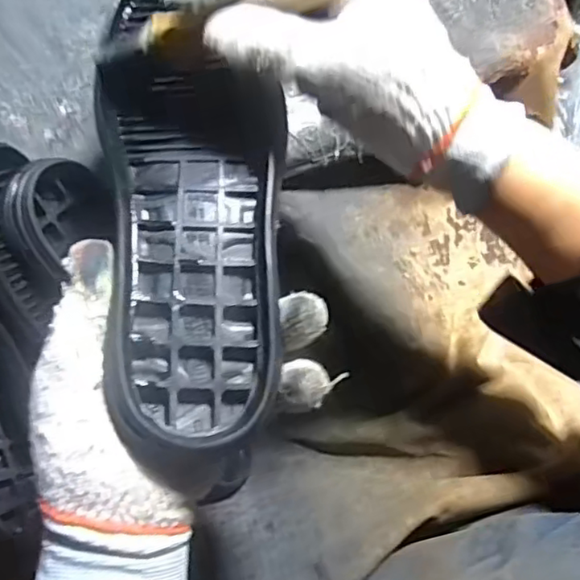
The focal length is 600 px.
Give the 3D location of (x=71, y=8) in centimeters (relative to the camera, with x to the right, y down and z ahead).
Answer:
(-17.4, -22.5, 48.7)

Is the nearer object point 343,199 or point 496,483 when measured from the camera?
point 496,483

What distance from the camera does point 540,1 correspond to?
0.493 metres

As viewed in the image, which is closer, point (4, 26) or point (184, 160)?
point (184, 160)

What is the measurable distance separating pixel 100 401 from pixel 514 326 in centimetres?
23.4

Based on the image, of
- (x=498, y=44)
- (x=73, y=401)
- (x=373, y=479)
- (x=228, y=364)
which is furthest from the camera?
(x=498, y=44)

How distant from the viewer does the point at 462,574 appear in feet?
1.127

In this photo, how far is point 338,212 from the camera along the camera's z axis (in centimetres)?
49.6

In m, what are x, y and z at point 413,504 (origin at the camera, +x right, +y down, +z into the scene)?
(0.081, 0.140, 0.393)

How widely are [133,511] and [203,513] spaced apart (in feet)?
0.699

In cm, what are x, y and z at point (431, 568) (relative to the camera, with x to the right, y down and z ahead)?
(8.5, 16.6, 35.9)

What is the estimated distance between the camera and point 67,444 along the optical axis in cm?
26.1

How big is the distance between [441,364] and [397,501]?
116mm

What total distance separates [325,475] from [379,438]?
0.050 metres

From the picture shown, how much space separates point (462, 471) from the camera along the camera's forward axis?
432 mm

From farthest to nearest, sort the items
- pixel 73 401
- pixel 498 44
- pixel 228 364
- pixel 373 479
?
1. pixel 498 44
2. pixel 373 479
3. pixel 228 364
4. pixel 73 401

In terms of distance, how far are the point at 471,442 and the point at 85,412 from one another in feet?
0.948

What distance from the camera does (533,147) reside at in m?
0.300

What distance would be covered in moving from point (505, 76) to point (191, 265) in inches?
12.90

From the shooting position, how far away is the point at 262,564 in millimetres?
439

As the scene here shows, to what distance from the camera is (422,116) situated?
0.924 feet

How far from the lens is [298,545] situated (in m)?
0.435

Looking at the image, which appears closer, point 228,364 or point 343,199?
point 228,364
